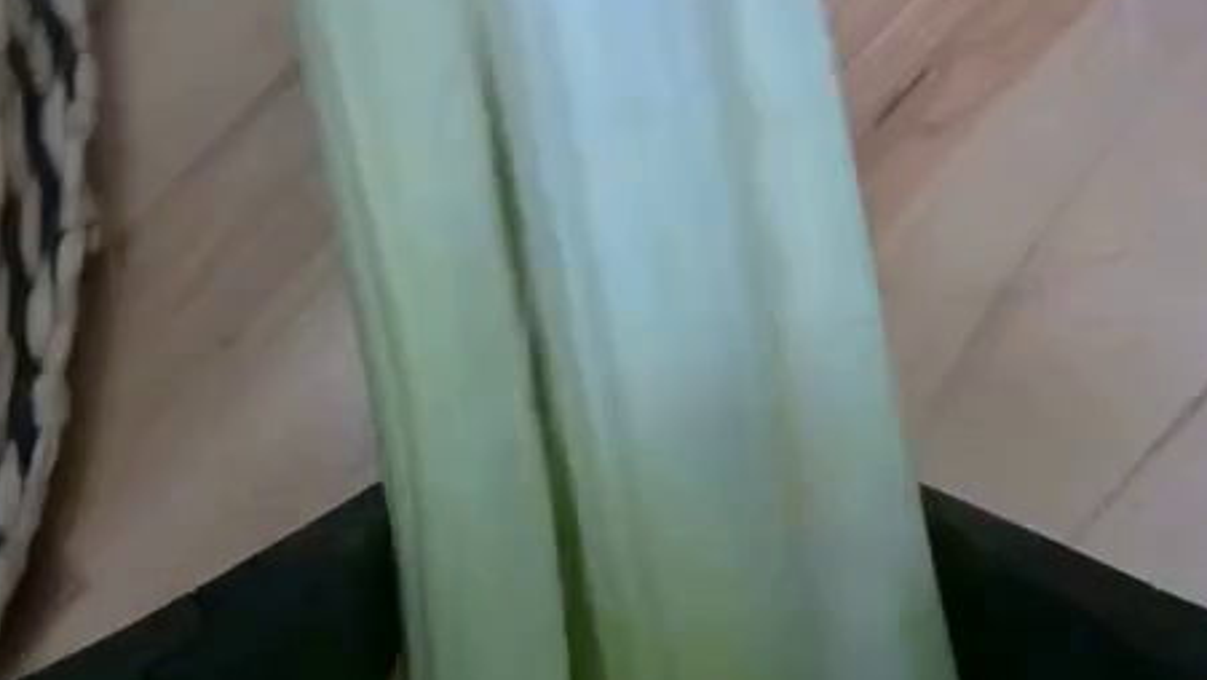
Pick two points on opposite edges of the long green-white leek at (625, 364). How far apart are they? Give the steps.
True size: about 5.3 cm
Endpoints: (376, 402), (879, 326)
Apparent size = sqrt((879 - 376)^2 + (402 - 326)^2) = 509 px
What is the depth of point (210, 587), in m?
0.076
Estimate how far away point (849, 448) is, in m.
0.086
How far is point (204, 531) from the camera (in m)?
0.115
